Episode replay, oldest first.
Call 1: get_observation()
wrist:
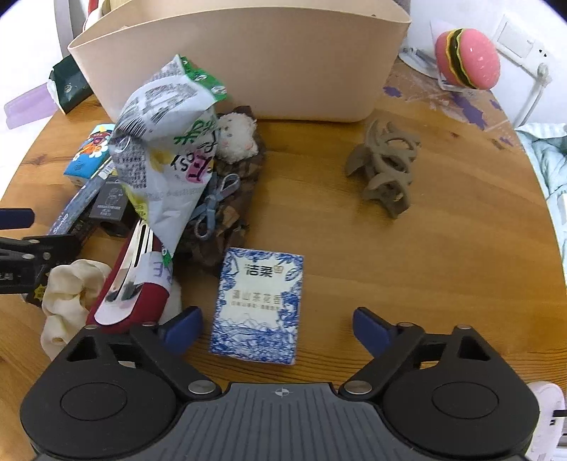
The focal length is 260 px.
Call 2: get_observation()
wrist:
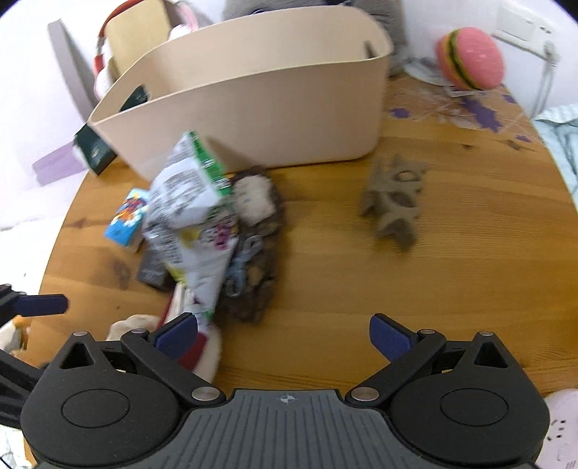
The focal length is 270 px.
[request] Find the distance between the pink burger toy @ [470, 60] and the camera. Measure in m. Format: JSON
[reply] {"answer_m": 0.195}
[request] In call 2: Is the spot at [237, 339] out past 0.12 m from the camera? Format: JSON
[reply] {"answer": true}
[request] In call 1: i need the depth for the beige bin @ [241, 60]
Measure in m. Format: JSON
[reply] {"answer_m": 0.143}
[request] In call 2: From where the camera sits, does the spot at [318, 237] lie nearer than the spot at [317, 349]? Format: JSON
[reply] {"answer": false}
